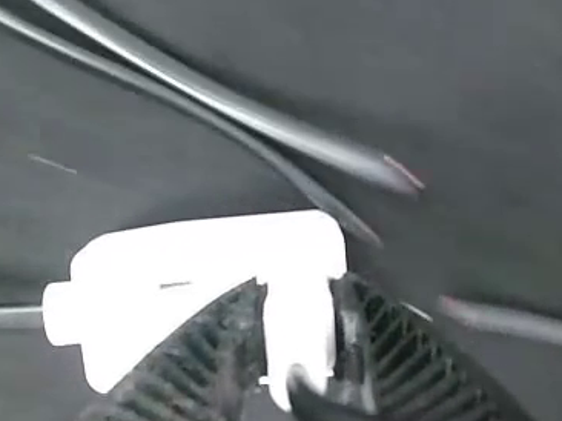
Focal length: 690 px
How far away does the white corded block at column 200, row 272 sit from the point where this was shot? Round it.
Maybe 14 centimetres.
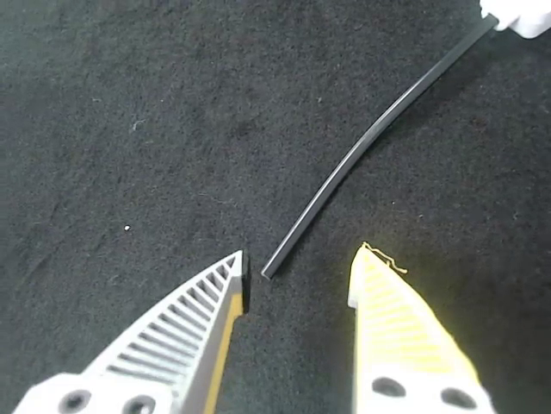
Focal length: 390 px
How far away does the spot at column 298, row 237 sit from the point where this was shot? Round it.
Maybe 16 centimetres.
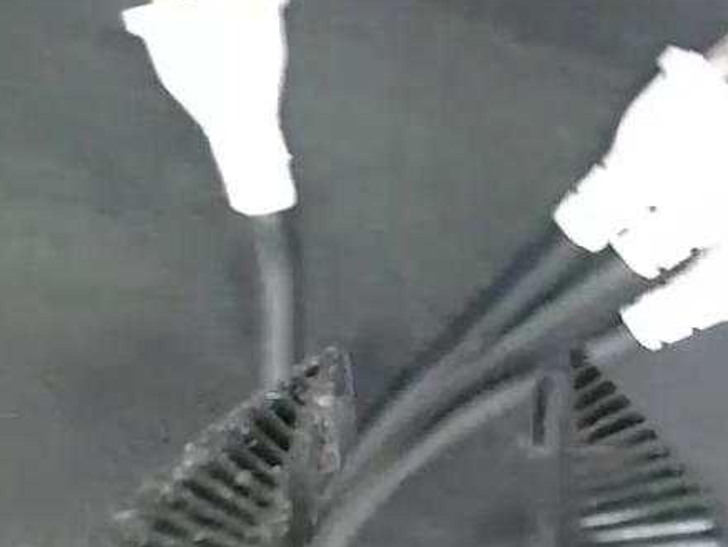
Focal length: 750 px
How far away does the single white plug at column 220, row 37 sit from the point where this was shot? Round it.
Maybe 14 centimetres.
